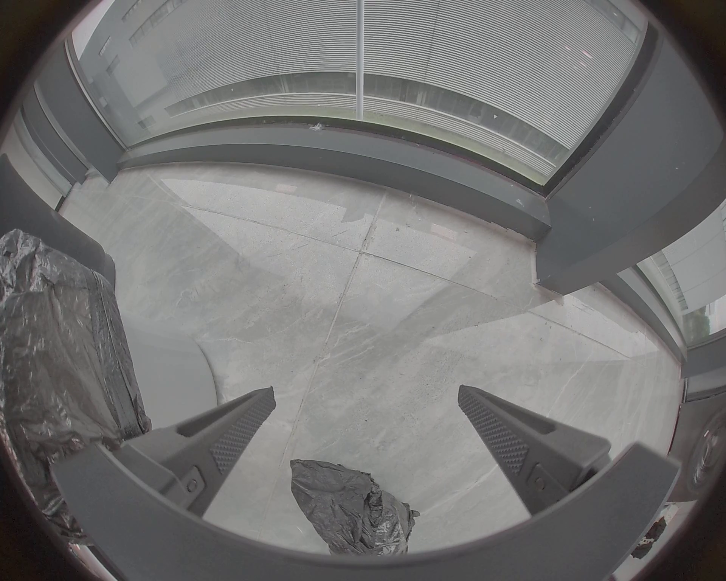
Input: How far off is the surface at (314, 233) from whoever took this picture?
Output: 9.9 inches
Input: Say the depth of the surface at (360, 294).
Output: 9.0 inches
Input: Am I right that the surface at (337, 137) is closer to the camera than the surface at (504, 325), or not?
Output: no
